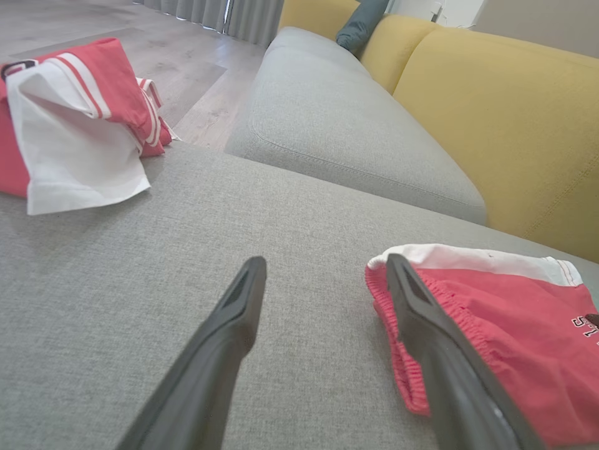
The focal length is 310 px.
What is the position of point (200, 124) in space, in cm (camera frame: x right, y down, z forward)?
(-40.6, -41.4, 131.0)

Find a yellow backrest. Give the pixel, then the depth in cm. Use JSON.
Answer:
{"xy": [548, 124], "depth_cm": 59.1}

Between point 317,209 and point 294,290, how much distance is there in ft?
0.40

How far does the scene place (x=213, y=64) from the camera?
84.55 inches

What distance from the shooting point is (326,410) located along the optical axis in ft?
0.50

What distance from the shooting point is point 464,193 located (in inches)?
24.50

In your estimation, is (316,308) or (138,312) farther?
(316,308)

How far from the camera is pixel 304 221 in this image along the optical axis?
283 mm

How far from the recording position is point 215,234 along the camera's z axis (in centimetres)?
23.5

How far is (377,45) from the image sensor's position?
73.15 inches

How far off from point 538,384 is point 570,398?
1.43 inches

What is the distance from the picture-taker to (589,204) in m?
0.54

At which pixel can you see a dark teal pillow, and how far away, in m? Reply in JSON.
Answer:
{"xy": [362, 25], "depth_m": 2.068}

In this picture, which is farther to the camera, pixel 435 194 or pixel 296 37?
pixel 296 37

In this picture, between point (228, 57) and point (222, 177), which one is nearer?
point (222, 177)

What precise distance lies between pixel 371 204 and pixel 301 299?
0.677 ft

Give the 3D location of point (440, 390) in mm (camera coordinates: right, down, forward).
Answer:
(31, 37, 64)

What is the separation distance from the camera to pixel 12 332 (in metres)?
0.15

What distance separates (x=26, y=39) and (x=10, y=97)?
188.9cm

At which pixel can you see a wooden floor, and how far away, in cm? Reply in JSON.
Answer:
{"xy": [50, 19], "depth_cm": 183.4}
